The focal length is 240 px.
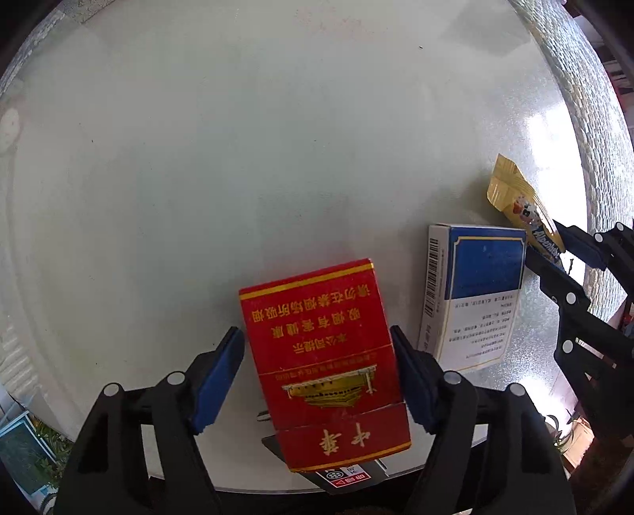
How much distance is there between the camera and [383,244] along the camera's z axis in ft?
0.366

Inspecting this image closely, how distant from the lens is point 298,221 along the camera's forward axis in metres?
0.107

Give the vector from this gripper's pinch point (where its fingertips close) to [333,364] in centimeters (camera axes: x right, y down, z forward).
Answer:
(0.8, 0.2, -4.3)

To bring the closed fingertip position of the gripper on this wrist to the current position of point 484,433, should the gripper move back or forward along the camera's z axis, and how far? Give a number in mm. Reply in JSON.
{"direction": "forward", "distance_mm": 22}

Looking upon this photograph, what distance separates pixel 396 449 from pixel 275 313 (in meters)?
0.079

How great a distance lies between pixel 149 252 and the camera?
0.346ft

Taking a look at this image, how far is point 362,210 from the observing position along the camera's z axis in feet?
0.354

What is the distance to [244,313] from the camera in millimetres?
93

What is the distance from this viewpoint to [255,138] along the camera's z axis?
0.323 feet

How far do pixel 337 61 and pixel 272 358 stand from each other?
143 mm

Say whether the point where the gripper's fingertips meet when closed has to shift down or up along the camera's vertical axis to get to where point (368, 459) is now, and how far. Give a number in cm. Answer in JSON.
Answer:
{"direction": "down", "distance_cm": 4.8}

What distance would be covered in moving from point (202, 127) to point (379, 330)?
0.122m

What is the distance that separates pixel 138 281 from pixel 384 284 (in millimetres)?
131

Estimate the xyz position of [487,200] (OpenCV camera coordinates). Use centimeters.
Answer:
(9.9, -3.8, 10.9)

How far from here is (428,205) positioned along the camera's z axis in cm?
10.9

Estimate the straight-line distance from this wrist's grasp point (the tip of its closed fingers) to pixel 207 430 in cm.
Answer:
11.1

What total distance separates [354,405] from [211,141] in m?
0.132

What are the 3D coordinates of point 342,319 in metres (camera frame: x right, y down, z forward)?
(0.011, 0.020, 0.090)

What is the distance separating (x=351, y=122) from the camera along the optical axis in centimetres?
9.9

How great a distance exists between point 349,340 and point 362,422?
36 mm

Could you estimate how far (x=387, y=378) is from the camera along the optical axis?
0.086m

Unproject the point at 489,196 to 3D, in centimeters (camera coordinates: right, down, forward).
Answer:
(9.9, -4.0, 10.7)
